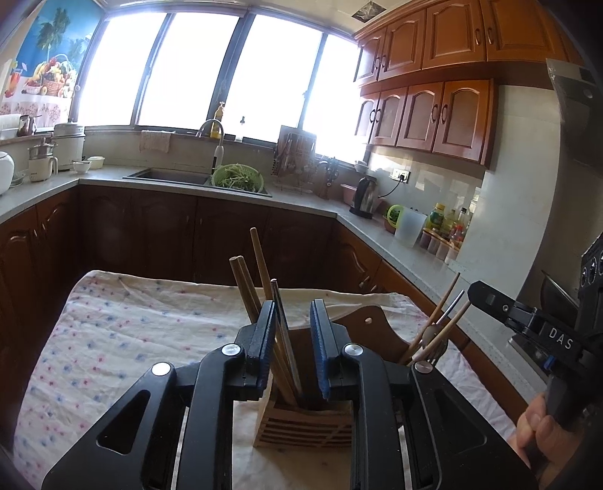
**So which is further, the green colander at <237, 177> or the flowered cloth at <124, 339>?**
the green colander

**closer one? the slatted wooden utensil holder at <305, 426> / the point at <155, 155>**
the slatted wooden utensil holder at <305, 426>

**how about the point at <164, 285>, is it farther than 900 mm from the camera
(Y/N)**
N

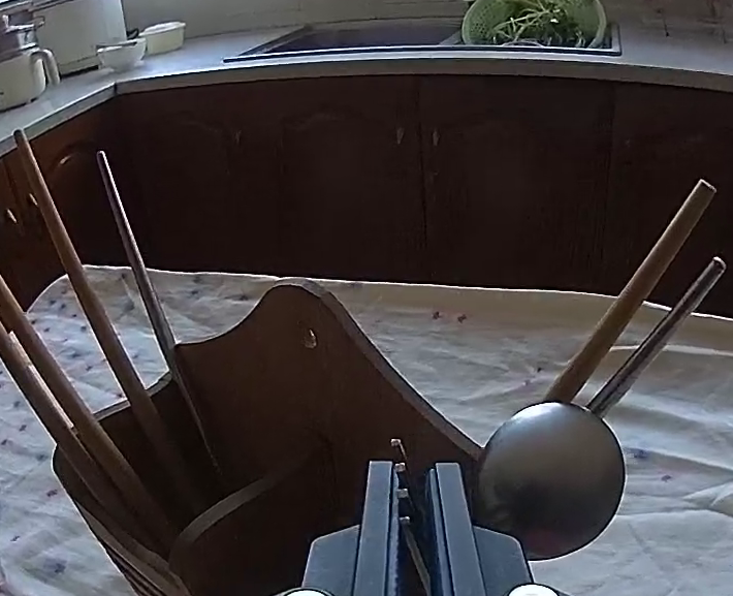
**So which is further, the round dark spoon bowl at <550, 480> or the point at <714, 84>?**
the point at <714, 84>

**closer one? the point at <388, 6> / the point at <126, 314>**
the point at <126, 314>

**how about the point at <510, 171>, is it farther than 600 mm from the camera
(Y/N)**
Y

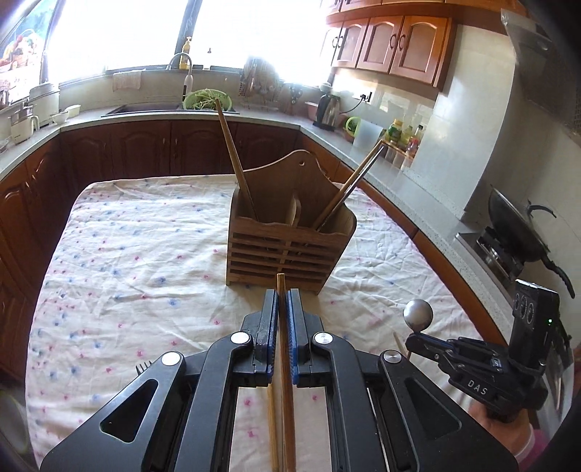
**So which is further, the point at <455, 234> or the point at <258, 177>?**
the point at <455, 234>

**closer one? the point at <311, 146> / the slatted wooden utensil holder at <291, 251>**
the slatted wooden utensil holder at <291, 251>

**how about the point at <343, 108>, is it farther than 2000 mm from the camera
(Y/N)**
N

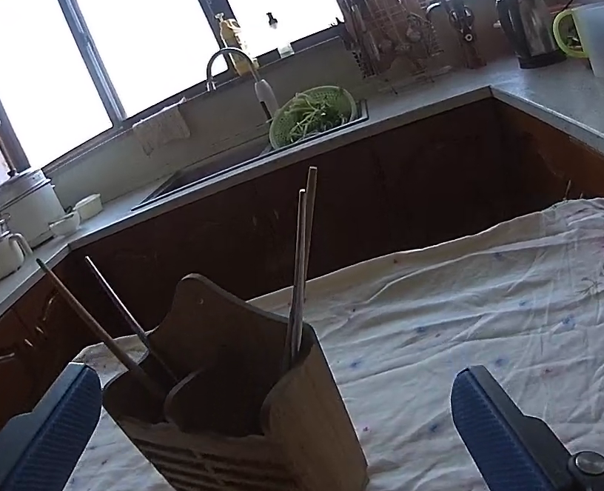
**So which is further, the point at <273, 96> or the point at <542, 89>?**
the point at <273, 96>

**closer one? the point at <231, 160> / the point at <565, 426>**
the point at <565, 426>

**how about the point at <349, 435>, is it farther than 100 mm from the camera
(Y/N)**
Y

